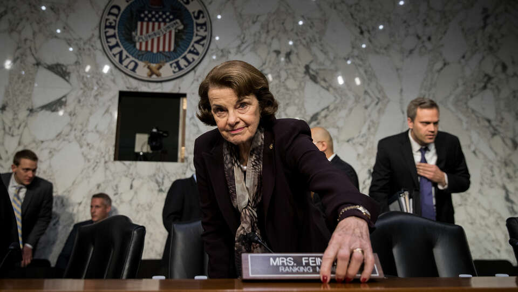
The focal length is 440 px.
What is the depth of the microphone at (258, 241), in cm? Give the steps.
Edges: (246, 234), (273, 252)
Real span across the line of sight: about 9.4 cm
Span in pixels = sqrt((273 - 246)^2 + (252 - 234)^2) = 32 px
Distance from the camera = focal length * real span / span in pixels = 440 * 9.4 / 32 = 129.2 cm
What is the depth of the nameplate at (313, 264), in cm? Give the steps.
Edges: (241, 267), (381, 266)
Real span across the line of sight: about 28.5 cm
Span in pixels = sqrt((381 - 241)^2 + (267 - 266)^2) = 140 px
Distance from the camera = focal length * real span / span in pixels = 440 * 28.5 / 140 = 89.6 cm
